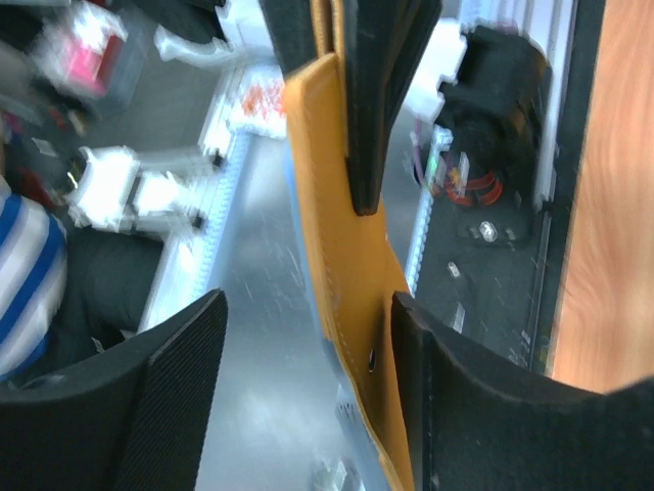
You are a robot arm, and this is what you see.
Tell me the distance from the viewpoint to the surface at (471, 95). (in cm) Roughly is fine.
about 33 cm
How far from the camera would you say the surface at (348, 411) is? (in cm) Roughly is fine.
about 46 cm
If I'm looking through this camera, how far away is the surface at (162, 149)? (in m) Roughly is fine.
about 2.67 m
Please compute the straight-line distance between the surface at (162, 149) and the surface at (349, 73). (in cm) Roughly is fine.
about 280 cm
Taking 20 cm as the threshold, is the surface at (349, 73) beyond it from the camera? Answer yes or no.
no
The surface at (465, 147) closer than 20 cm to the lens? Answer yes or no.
no
